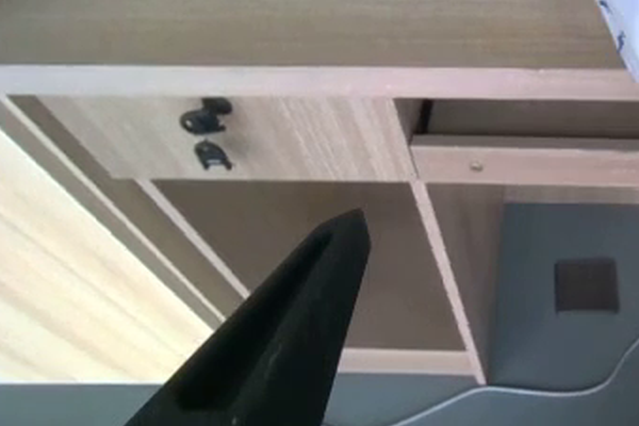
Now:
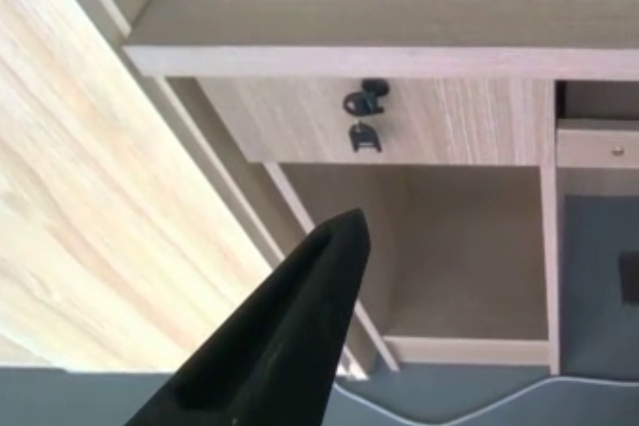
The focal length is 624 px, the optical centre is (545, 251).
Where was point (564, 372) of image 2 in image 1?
[491, 382]
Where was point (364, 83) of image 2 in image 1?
[204, 102]
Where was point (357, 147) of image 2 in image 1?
[206, 165]
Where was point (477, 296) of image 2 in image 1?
[400, 306]
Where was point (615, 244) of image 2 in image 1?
[552, 252]
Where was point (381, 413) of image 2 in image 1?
hidden
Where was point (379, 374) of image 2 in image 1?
hidden
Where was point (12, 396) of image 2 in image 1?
out of view
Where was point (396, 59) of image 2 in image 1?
[227, 78]
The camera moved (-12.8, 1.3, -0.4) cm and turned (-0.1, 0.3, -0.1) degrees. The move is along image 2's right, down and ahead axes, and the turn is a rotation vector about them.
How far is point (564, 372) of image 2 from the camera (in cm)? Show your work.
Same point in image 1: (491, 382)
Lens distortion: small
Corrected for the turn = (491, 382) rotated by (0.1, -0.3, 0.1) degrees = (487, 381)
Shift in x = 487 - 564 = -77 px
Pixels from centre = 487 - 545 = -58 px
Depth = (focal length * move right - pixels from centre * move ahead) / shift = (624 * (-12.8) - (-58) * (-0.4)) / (-77) = (-7987.2 - 23.2) / (-77) = -8010.4 / (-77) = 104.0 cm
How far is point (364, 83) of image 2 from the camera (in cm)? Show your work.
Same point in image 1: (204, 102)
Lens distortion: small
Corrected for the turn = (204, 102) rotated by (0.1, -0.3, 0.1) degrees = (200, 100)
Shift in x = 200 - 364 = -164 px
Pixels from centre = 200 - 545 = -345 px
Depth = (focal length * move right - pixels from centre * move ahead) / shift = (624 * (-12.8) - (-345) * (-0.4)) / (-164) = (-7987.2 - 138) / (-164) = -8125.2 / (-164) = 49.5 cm
